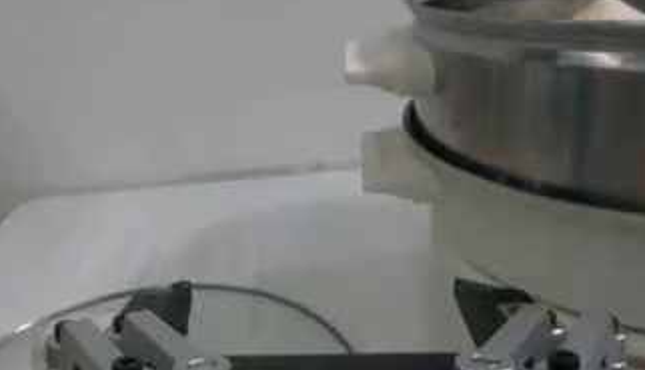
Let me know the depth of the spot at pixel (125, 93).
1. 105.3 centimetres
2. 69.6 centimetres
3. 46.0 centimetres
2

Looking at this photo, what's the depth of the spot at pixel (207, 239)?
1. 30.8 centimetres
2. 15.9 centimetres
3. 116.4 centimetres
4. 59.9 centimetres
4

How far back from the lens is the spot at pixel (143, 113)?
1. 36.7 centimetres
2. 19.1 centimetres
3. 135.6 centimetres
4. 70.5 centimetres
4

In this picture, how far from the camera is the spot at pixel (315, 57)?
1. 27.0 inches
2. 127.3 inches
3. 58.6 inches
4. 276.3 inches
1

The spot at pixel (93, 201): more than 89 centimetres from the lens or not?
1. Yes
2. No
2

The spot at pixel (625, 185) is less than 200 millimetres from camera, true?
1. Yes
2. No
2

